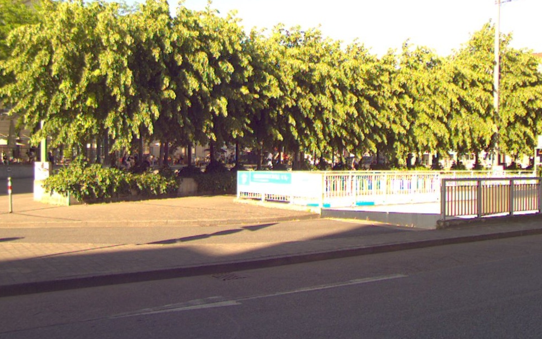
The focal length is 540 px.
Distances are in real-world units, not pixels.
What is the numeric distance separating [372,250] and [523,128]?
24679mm

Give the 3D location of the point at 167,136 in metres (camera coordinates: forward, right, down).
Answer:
(20.16, -3.94, -1.22)

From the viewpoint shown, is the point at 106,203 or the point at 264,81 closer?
the point at 106,203

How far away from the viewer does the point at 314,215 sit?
48.5ft

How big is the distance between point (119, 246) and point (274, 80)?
1581 cm

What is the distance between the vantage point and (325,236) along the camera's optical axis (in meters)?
10.3

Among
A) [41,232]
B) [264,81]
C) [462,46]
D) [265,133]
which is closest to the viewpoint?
[41,232]

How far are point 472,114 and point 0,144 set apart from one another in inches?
2264

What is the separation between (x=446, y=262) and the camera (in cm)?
843

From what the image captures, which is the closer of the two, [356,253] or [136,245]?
[136,245]

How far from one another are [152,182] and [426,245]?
11.5 meters

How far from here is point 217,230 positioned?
11.2 m

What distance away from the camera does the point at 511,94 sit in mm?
30511

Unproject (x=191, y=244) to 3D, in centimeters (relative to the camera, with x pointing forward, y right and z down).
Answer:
(879, -131, 119)

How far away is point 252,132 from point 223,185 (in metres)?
3.81

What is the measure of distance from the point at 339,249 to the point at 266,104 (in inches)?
596

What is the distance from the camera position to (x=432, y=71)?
30.3 meters

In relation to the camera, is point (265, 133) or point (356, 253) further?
point (265, 133)

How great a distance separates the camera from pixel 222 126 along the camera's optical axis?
2339 centimetres

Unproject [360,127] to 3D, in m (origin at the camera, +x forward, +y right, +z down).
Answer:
(28.41, 4.52, -2.10)

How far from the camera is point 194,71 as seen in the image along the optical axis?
66.4 ft

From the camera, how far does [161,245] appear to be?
881 cm

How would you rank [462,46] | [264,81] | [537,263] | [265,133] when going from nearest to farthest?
[537,263], [264,81], [265,133], [462,46]
